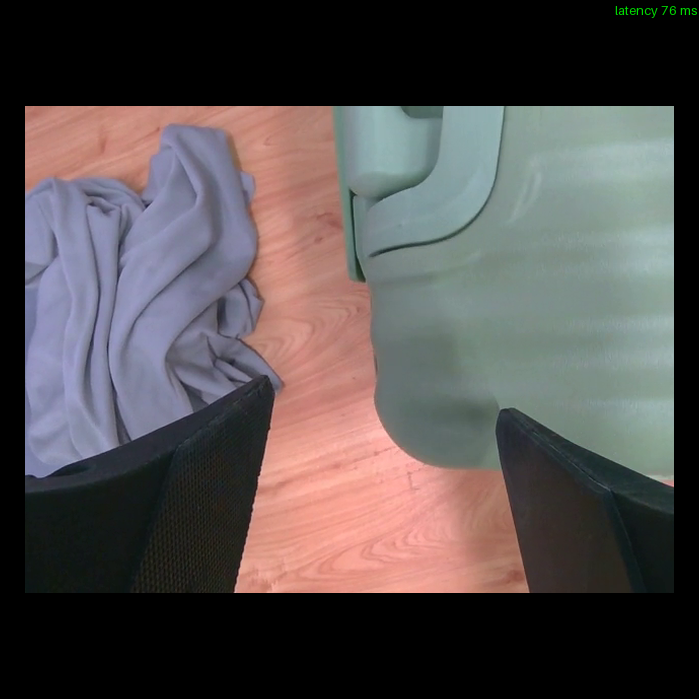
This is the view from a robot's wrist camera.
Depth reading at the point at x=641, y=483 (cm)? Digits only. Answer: 7.9
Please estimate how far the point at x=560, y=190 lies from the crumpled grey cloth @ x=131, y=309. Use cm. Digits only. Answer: 33.3
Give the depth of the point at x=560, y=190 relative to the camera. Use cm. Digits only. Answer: 13.1
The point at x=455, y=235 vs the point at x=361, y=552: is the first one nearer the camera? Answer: yep
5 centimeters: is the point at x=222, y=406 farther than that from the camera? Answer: yep
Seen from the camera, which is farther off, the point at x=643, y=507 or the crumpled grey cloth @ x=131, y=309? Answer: crumpled grey cloth @ x=131, y=309
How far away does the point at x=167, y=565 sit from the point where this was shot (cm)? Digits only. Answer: 8.3
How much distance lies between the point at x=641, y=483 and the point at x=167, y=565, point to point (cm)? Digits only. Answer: 9.1
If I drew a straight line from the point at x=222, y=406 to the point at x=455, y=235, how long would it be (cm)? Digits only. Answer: 9.1
